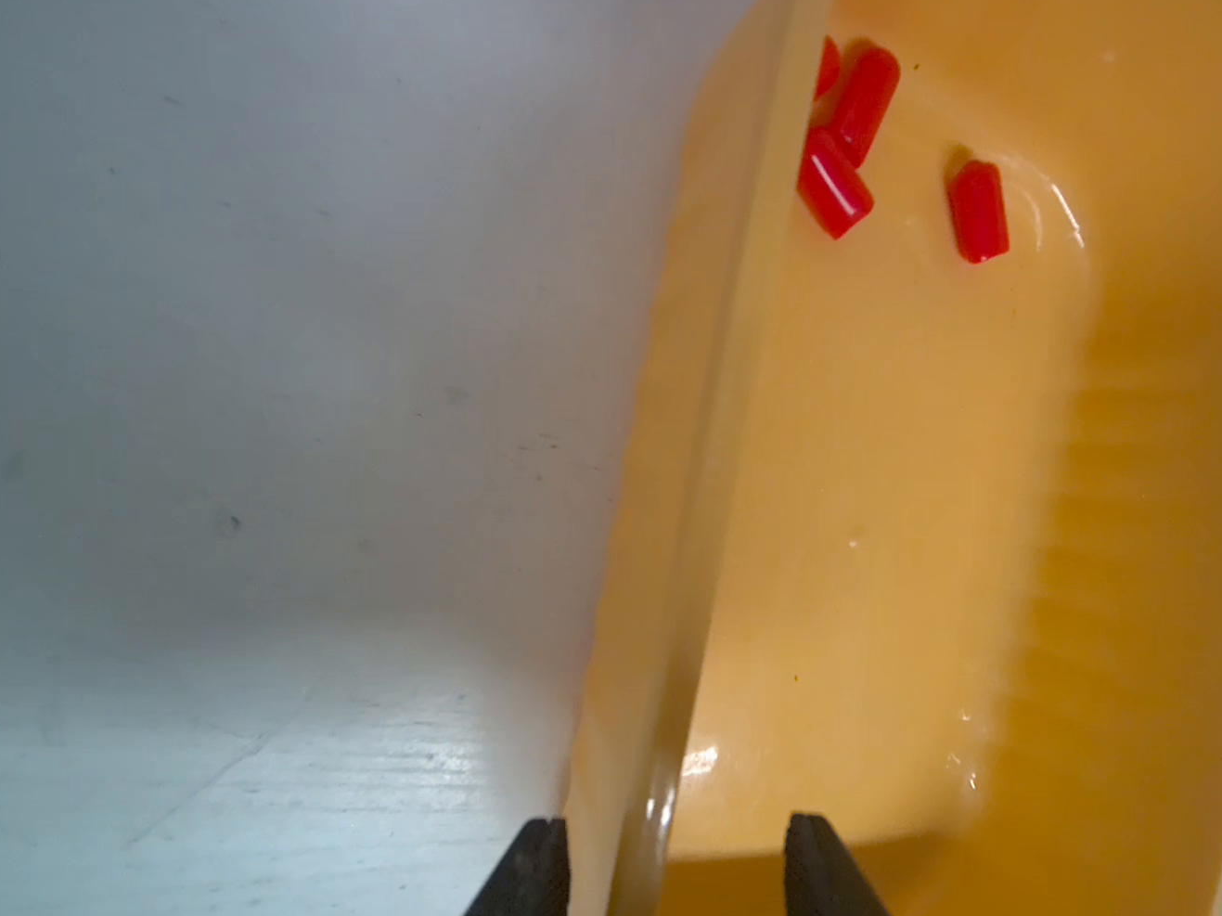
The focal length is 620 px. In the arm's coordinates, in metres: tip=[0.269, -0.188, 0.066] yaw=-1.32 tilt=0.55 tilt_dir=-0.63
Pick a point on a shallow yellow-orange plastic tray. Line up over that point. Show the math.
Shallow yellow-orange plastic tray: pixel (972, 483)
Going straight down, the gripper lands at: (578, 697)
Error right in the image ≈ 0.120 m
Error up in the image ≈ 0.041 m
Image right, in the arm's axes = (cos(yaw), sin(yaw)) = (cos(-1.32), sin(-1.32)) = (0.248, -0.969)
Image up, in the arm's axes = (-sin(yaw), cos(yaw)) = (0.969, 0.248)
Move = error right · image right + error up · image up = 0.120 · (0.248, -0.969) + 0.041 · (0.969, 0.248) = (0.069, -0.106) m
New position = tip + move = (0.269, -0.188) + (0.069, -0.106) = (0.338, -0.294) m
Length of the move = √(0.069² + (-0.106)²) = 0.126 m
Lined up already (within 0.02 m)? 0.126 ≥ 0.02, so no
